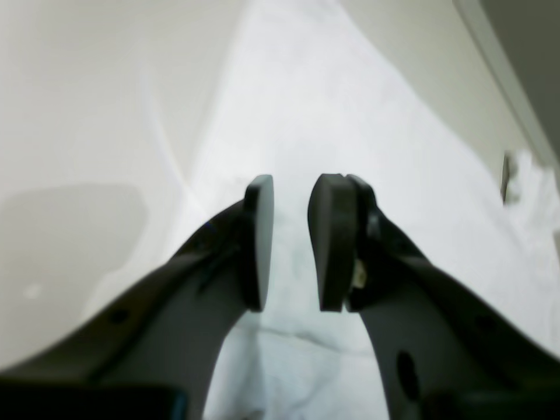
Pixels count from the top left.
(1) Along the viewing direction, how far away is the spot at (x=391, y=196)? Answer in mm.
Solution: Approximately 291 mm.
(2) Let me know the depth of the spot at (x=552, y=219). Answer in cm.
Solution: Estimated at 49.0 cm.
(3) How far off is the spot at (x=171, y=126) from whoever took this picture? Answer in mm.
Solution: The depth is 201 mm.
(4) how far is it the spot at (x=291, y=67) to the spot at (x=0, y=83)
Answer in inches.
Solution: Just about 6.8 in.
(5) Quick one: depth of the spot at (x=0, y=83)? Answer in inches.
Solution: About 6.4 in.
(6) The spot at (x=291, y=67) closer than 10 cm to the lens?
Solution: No.
